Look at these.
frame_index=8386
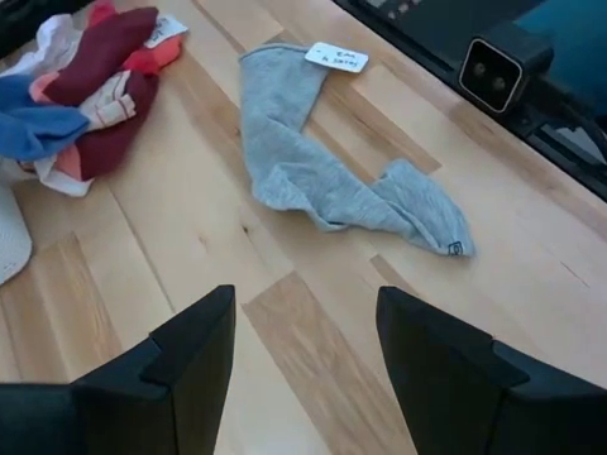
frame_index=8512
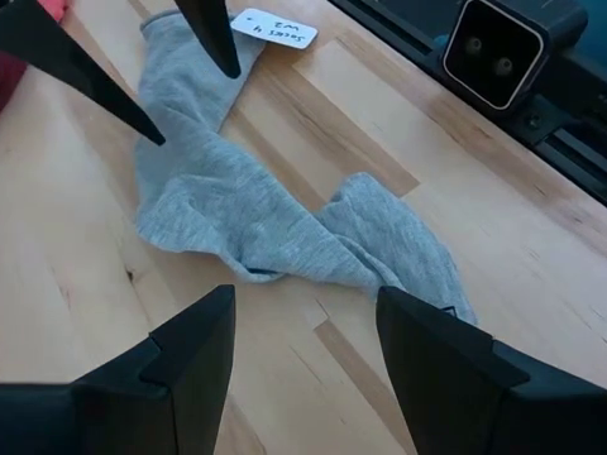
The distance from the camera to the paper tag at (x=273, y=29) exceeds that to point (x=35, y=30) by 13 cm.
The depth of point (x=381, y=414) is 17 cm.
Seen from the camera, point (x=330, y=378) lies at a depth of 17 cm.
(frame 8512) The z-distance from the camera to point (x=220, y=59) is 18 cm.
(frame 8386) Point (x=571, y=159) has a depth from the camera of 29 cm.
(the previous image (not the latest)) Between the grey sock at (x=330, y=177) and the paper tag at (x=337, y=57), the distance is 13 cm.
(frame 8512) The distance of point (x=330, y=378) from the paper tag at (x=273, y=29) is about 21 cm.
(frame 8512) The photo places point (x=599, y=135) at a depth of 21 cm.
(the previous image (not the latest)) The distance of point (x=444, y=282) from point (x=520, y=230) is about 6 cm.
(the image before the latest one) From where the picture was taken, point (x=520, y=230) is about 28 cm away.
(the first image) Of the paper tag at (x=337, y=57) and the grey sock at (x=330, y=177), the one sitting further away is the paper tag.
